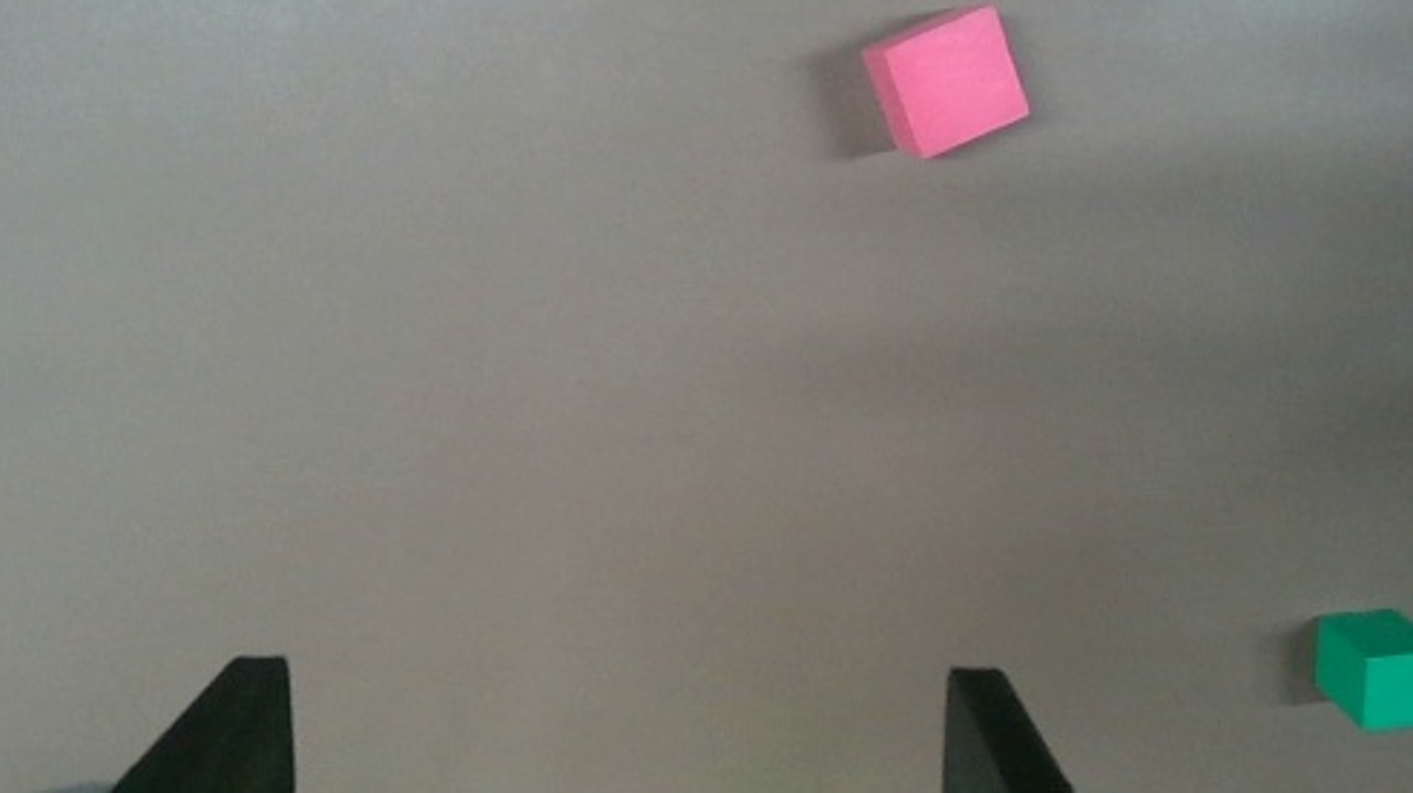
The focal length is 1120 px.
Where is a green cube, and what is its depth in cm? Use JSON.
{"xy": [1385, 668], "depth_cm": 65.2}
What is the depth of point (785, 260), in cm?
63.9
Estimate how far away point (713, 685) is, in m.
0.70
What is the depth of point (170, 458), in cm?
65.9
